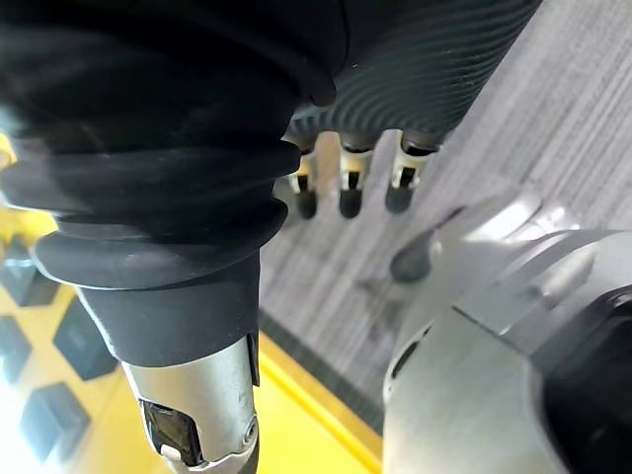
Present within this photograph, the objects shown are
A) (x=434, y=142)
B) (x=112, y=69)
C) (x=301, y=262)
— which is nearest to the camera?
(x=112, y=69)

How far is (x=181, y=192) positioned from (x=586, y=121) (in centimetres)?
67.8

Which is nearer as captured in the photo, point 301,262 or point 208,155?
point 208,155

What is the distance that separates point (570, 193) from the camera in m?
0.49

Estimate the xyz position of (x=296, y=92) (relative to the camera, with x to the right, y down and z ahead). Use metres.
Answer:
(-0.002, -0.033, 0.062)

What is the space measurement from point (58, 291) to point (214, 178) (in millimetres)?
692

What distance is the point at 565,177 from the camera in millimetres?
494

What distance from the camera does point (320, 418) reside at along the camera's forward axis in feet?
1.38

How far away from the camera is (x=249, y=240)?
67mm

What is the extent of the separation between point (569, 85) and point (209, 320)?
68.8 centimetres

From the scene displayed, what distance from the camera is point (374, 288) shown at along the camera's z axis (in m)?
0.59

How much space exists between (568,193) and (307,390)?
1.735 feet

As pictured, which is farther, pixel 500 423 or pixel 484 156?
pixel 484 156

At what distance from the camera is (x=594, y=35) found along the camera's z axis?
0.47 metres

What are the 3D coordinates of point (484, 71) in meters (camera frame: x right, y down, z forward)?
(0.056, -0.057, 0.095)

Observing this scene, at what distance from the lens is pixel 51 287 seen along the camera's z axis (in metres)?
0.57

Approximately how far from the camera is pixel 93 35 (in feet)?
0.12

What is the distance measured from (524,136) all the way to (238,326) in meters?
0.62

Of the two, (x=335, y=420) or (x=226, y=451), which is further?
(x=335, y=420)

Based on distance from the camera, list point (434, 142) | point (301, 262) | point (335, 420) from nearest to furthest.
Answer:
point (434, 142)
point (335, 420)
point (301, 262)

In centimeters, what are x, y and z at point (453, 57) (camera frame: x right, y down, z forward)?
(3.6, -4.8, 7.4)

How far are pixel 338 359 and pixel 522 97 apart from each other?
589 millimetres

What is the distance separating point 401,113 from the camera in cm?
10.0
